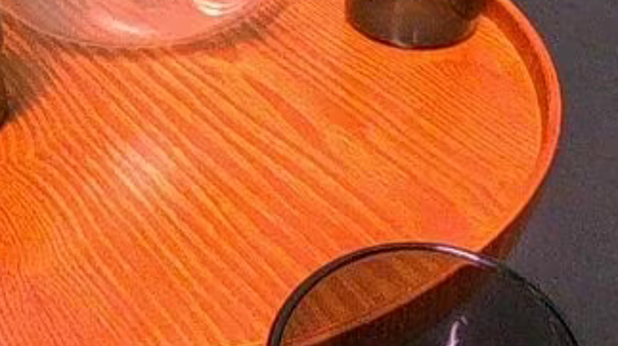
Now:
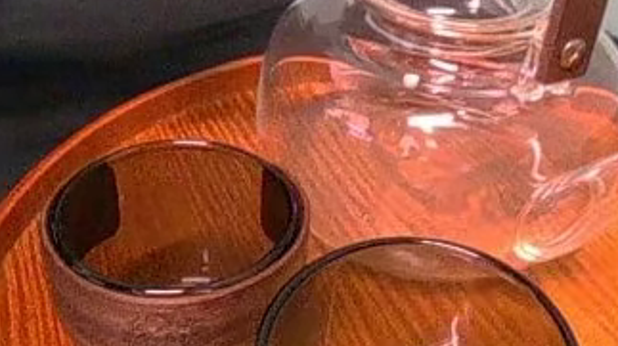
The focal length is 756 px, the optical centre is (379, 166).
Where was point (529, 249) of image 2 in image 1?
[207, 5]
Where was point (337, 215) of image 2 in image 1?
out of view
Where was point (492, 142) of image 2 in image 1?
out of view
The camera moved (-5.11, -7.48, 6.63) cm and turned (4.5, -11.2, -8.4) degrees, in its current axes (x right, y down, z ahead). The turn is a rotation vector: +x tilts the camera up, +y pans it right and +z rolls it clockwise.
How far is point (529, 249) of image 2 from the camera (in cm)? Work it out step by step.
Same point in image 1: (207, 5)
Lens distortion: small
Without the rotation = (207, 5) rotated by (-4.5, 11.2, 8.4) degrees = (379, 57)
Shift in y = 57 - 249 = -192 px
Pixels from centre = 57 - 166 = -109 px
Depth = (focal length * move down - pixels from centre * move ahead) / shift = (756 * (-7.48) - (-109) * 6.63) / (-192) = (-5654.88 - (-722.67)) / (-192) = -4932.21 / (-192) = 25.7 cm
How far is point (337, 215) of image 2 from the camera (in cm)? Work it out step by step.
Same point in image 1: out of view, so can't triangulate
Depth ~ 26.2 cm
